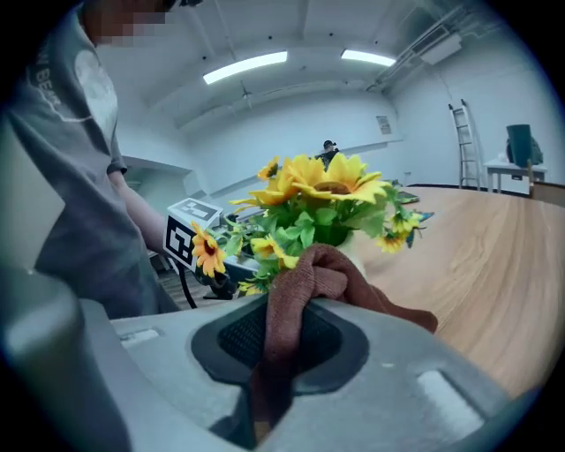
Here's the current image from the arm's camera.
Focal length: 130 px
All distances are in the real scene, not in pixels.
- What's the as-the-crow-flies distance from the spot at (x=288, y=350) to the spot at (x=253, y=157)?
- Close to 3.24 meters.
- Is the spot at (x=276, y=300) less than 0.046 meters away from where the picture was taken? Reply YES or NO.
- NO
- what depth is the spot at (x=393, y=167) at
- Roughly 2.97 meters.
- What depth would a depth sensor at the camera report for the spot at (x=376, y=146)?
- Somewhere near 2.83 meters.
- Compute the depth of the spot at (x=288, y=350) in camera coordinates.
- 0.09 meters or so.
